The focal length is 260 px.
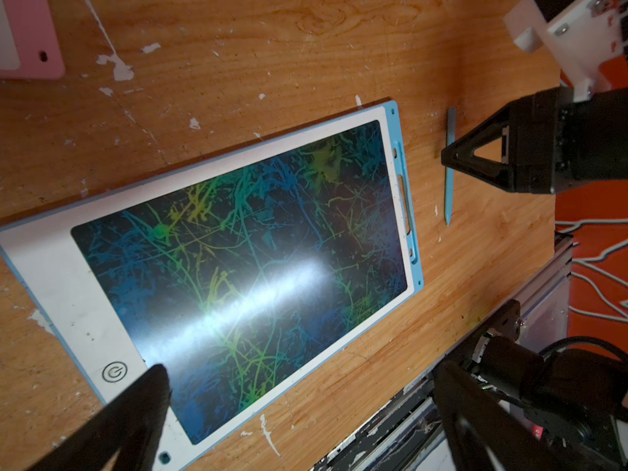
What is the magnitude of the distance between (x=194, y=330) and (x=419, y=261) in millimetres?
231

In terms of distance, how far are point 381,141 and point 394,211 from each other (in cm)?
6.4

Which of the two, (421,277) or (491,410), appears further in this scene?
(421,277)

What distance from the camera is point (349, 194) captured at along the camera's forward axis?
23.3cm

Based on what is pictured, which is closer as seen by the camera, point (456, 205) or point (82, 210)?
point (82, 210)

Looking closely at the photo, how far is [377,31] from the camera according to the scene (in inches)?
8.81

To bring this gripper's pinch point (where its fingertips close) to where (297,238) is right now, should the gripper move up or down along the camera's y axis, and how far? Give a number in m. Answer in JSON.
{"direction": "up", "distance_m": 0.046}

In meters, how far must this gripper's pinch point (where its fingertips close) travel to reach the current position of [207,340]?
0.120

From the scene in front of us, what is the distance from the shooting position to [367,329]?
27.1cm

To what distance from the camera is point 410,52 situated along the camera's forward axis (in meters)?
0.246

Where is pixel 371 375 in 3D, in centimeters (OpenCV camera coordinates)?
(6.2, 14.2, 29.2)

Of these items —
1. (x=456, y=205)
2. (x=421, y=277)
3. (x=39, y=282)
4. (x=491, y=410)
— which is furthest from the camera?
(x=456, y=205)

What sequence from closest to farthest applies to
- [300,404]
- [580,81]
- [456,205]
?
[580,81]
[300,404]
[456,205]

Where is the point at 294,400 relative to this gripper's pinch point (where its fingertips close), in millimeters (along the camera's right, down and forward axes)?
(-13, 93, 148)

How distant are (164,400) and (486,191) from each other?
0.391 m

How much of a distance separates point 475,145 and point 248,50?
214 mm

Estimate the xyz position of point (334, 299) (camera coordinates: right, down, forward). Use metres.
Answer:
(0.018, 0.054, 0.243)

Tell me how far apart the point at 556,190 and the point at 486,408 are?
18.9 centimetres

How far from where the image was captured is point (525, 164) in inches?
7.87

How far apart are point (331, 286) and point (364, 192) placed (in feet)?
0.277

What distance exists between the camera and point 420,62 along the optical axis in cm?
25.5

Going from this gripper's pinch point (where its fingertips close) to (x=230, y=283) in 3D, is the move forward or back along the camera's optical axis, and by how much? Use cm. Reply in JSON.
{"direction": "forward", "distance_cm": 9.4}

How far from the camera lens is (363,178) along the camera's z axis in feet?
0.780

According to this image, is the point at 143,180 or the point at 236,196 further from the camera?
the point at 236,196

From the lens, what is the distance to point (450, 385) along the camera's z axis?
88mm

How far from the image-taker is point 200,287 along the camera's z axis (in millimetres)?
180

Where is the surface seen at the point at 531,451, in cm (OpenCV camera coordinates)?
(4.8, 4.5, 6.2)
